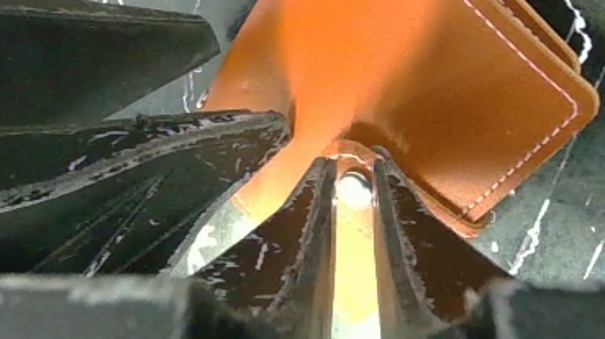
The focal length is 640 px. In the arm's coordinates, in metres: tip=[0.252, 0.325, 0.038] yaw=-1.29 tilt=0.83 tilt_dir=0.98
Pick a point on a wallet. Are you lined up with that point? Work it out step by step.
Wallet: at (384, 38)
Where the gripper would land if lowered vertically: (368, 172)
Error right in the image: about 0.003 m
Error up in the image: about 0.032 m
Image right, in the arm's axes = (cos(yaw), sin(yaw)) = (cos(-1.29), sin(-1.29)) = (0.277, -0.961)
Image up, in the arm's axes = (-sin(yaw), cos(yaw)) = (0.961, 0.277)
Move = error right * image right + error up * image up = 0.003 * (0.277, -0.961) + 0.032 * (0.961, 0.277) = (0.032, 0.006) m
Goal = tip + move = (0.252, 0.325) + (0.032, 0.006) = (0.284, 0.331) m
Length of the move = sqrt(0.032^2 + 0.006^2) = 0.033 m
Lined up (within 0.02 m)? 0.033 >= 0.02, so no
